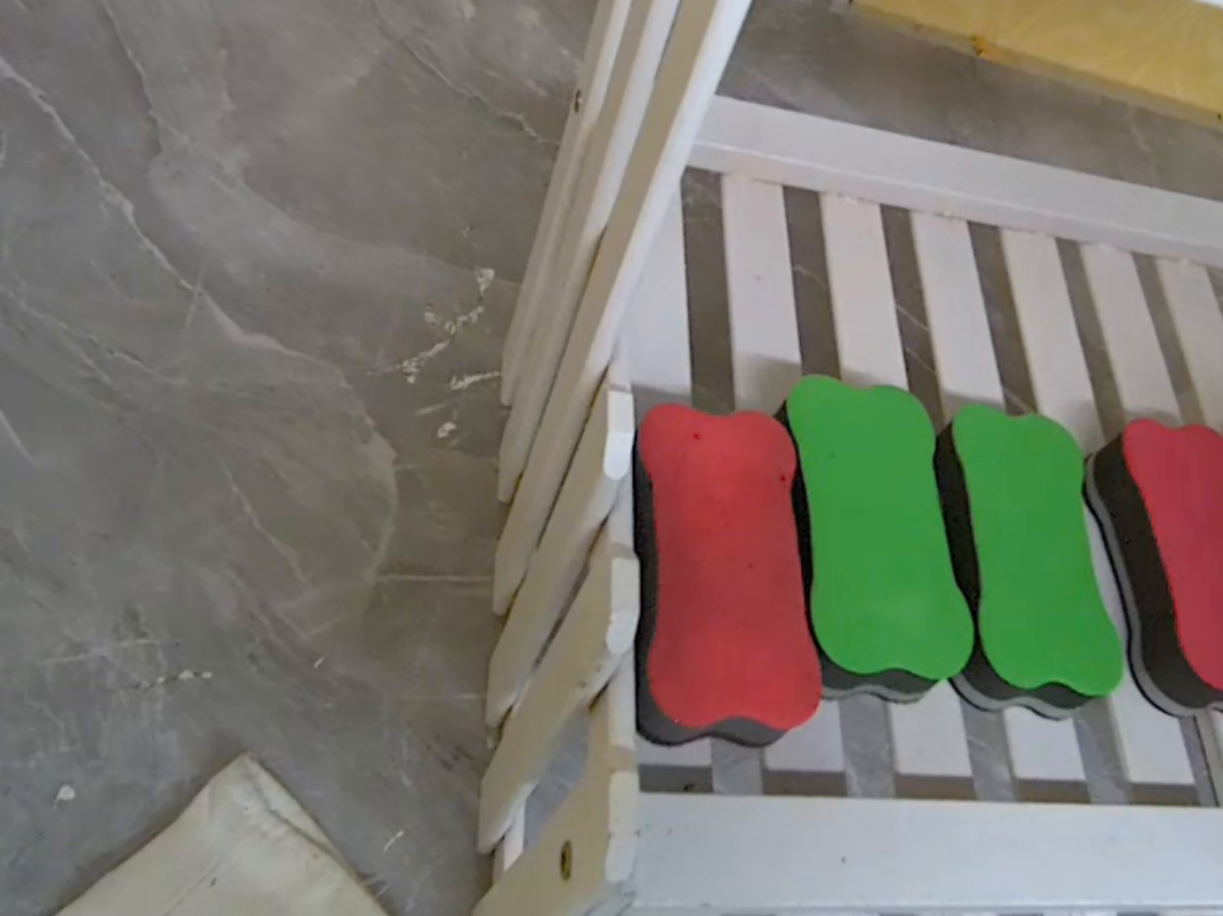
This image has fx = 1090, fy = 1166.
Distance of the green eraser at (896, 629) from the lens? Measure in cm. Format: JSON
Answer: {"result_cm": 23.7}
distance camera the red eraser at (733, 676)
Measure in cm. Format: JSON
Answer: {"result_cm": 22.1}
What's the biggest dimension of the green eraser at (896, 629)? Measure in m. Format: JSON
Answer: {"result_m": 0.071}
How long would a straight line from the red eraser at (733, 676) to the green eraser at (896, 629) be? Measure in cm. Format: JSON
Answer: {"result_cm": 4.0}
